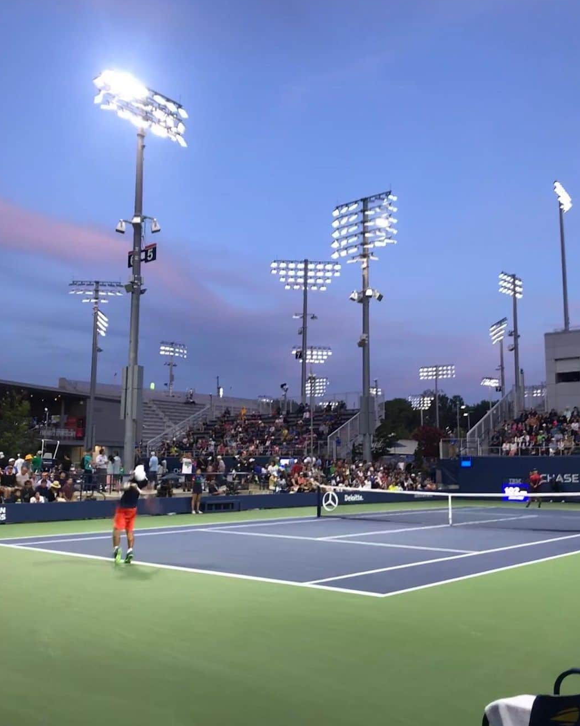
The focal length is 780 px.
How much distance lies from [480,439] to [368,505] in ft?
40.0

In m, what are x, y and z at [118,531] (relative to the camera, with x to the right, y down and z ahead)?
(-3.03, 2.97, 13.81)

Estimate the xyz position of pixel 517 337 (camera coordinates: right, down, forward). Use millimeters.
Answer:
(14308, -1570, 49063)

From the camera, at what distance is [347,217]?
39.6 m

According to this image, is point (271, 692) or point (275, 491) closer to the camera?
point (271, 692)

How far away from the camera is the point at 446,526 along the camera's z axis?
75.3ft

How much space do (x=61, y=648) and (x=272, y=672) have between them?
2228 millimetres

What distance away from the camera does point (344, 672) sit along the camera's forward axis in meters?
6.92

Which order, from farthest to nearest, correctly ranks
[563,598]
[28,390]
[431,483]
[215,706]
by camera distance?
[28,390] > [431,483] > [563,598] > [215,706]

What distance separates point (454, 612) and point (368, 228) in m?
30.9

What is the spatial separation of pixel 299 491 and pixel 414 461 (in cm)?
3376

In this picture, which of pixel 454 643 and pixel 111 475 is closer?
pixel 454 643

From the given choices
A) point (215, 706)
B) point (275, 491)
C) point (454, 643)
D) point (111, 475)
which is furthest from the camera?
point (275, 491)

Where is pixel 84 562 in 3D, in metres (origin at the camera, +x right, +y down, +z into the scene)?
(-3.70, 3.59, 14.08)

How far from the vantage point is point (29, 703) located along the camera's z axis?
19.5ft

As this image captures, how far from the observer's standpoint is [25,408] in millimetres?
49843

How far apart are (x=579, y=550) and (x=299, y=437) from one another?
2853cm

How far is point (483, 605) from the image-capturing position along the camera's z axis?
10.3 meters

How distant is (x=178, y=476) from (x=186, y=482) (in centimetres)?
83

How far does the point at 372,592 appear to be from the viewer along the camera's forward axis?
1111 centimetres

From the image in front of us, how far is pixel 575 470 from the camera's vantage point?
120ft

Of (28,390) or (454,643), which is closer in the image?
(454,643)

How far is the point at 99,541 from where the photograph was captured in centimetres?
1769
